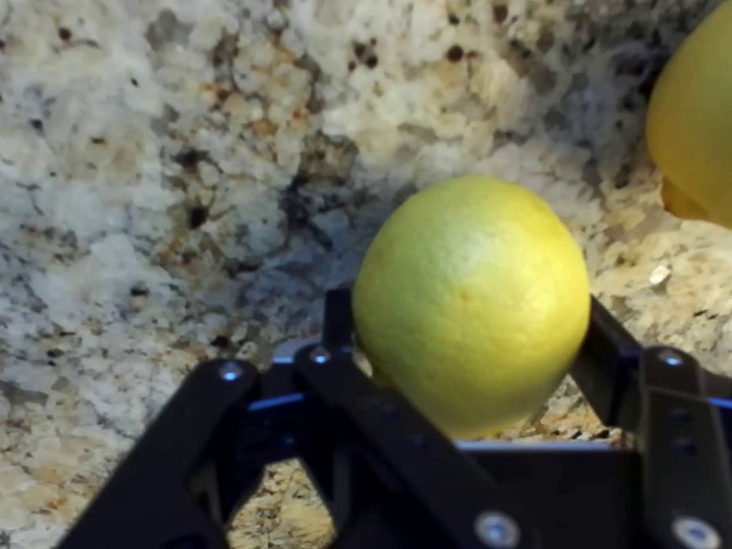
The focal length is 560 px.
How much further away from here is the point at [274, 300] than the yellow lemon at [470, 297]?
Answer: 0.054 m.
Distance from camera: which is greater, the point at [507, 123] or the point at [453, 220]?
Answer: The point at [507, 123].
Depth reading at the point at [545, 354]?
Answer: 0.132 m.
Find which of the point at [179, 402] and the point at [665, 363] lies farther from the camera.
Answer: The point at [665, 363].
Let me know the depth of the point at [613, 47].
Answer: 0.153 m.
